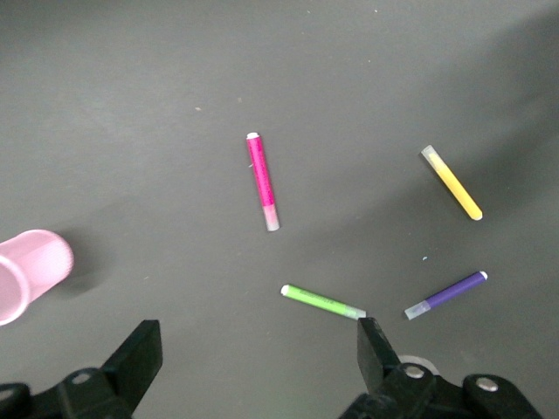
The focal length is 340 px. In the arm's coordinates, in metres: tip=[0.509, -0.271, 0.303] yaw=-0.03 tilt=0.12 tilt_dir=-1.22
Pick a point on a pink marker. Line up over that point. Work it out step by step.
Pink marker: at (253, 139)
Spot straight below the gripper: (264, 214)
Gap right in the image ≈ -0.012 m
Gap up in the image ≈ 0.102 m
Image right, in the arm's axes = (cos(yaw), sin(yaw)) = (cos(-0.03), sin(-0.03)) = (1.000, -0.030)
Image up, in the arm's axes = (-sin(yaw), cos(yaw)) = (0.030, 1.000)
Move = gap right * image right + gap up * image up = -0.012 * (1.000, -0.030) + 0.102 * (0.030, 1.000) = (-0.009, 0.102) m
Target = tip + move = (0.509, -0.271) + (-0.009, 0.102) = (0.500, -0.169) m
Distance to move = sqrt((-0.009)^2 + 0.102^2) = 0.102 m
Lined up before the move (within 0.02 m)? 0.102 >= 0.02, so no
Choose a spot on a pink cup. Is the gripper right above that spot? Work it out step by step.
Pink cup: at (36, 257)
Spot straight below the gripper: (264, 214)
Gap right in the image ≈ -0.277 m
Gap up in the image ≈ -0.034 m
Image right, in the arm's axes = (cos(yaw), sin(yaw)) = (cos(-0.03), sin(-0.03)) = (1.000, -0.030)
Image up, in the arm's axes = (-sin(yaw), cos(yaw)) = (0.030, 1.000)
Move = gap right * image right + gap up * image up = -0.277 * (1.000, -0.030) + (-0.034) * (0.030, 1.000) = (-0.278, -0.026) m
Target = tip + move = (0.509, -0.271) + (-0.278, -0.026) = (0.231, -0.297) m
Distance to move = sqrt((-0.278)^2 + (-0.026)^2) = 0.279 m
Lined up (within 0.02 m)? 0.279 >= 0.02, so no
